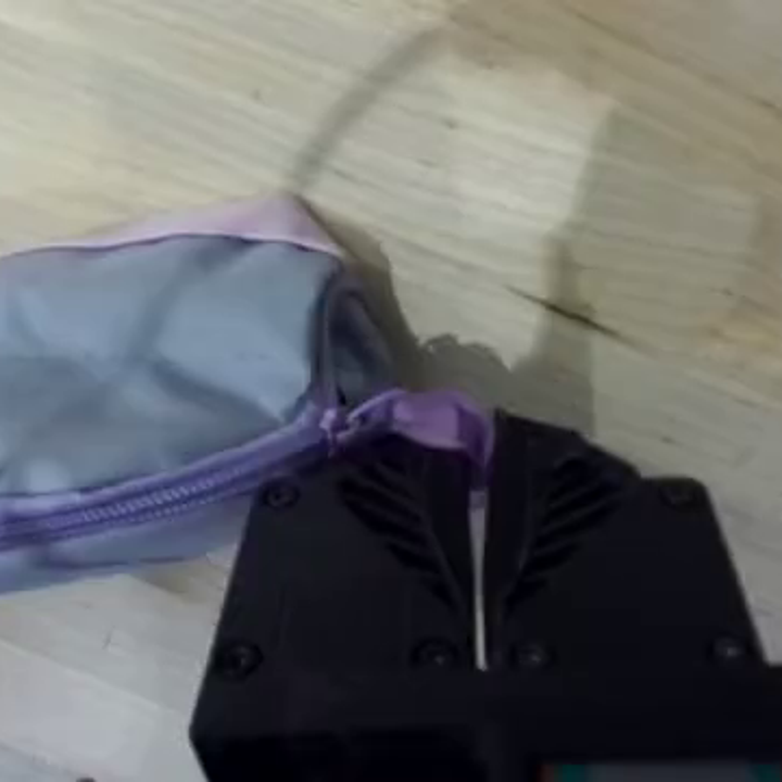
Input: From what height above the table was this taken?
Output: 20.9 cm
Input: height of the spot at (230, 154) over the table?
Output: 0.0 cm
